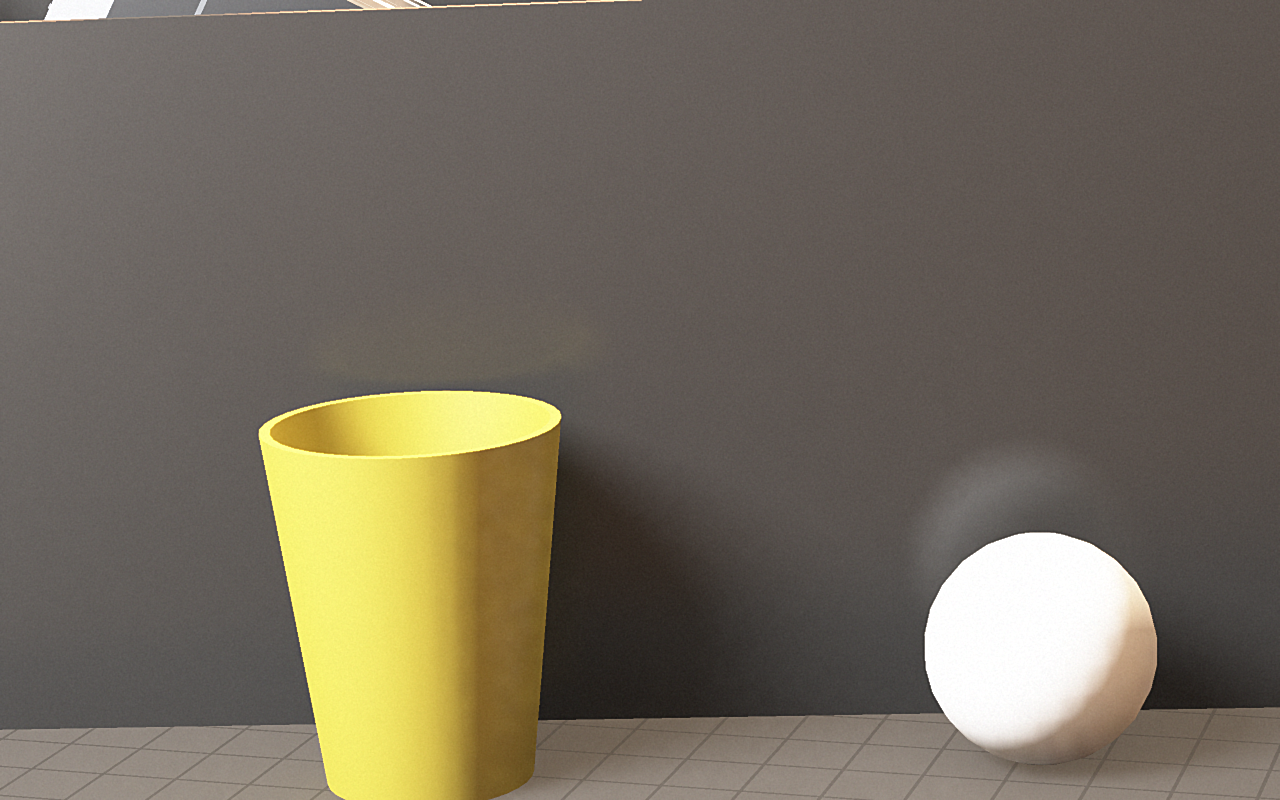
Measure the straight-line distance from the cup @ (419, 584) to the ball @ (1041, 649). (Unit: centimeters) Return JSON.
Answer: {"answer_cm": 17.4}
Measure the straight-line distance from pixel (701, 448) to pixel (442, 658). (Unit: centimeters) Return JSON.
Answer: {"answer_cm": 11.6}
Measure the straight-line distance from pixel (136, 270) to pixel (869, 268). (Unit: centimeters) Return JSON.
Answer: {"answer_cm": 22.1}
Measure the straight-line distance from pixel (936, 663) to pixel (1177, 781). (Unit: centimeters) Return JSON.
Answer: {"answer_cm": 7.6}
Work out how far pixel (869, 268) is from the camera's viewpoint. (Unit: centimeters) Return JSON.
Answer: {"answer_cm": 96.6}
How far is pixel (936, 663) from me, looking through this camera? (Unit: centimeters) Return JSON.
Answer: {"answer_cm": 93.0}
